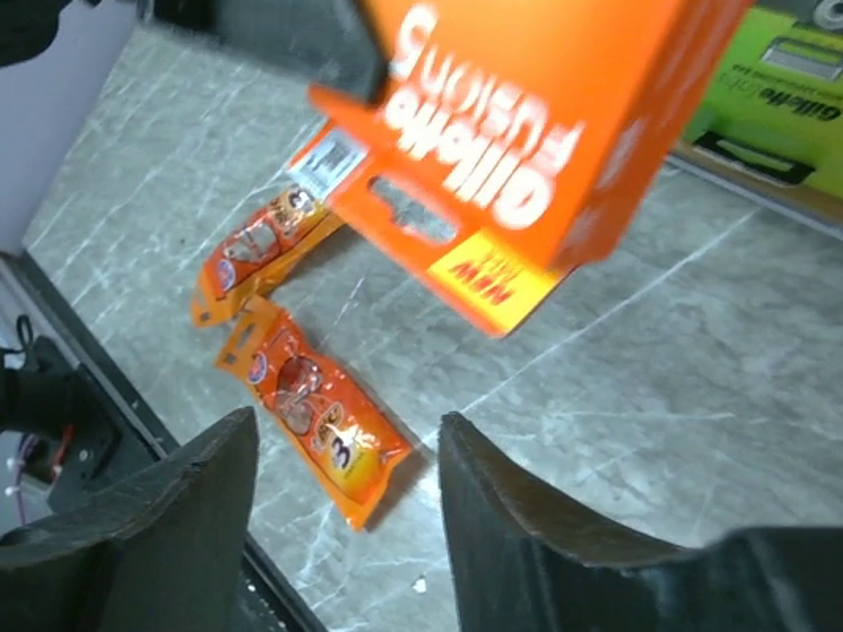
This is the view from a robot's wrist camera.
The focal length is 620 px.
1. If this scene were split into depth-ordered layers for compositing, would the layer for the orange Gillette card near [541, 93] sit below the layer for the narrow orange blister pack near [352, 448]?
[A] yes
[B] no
B
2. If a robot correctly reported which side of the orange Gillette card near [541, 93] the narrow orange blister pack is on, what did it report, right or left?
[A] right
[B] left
B
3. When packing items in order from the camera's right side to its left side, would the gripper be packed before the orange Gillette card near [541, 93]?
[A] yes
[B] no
B
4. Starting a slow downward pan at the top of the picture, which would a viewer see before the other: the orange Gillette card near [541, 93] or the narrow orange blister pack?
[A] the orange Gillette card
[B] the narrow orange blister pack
A
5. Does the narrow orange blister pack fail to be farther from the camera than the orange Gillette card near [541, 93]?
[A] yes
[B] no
B
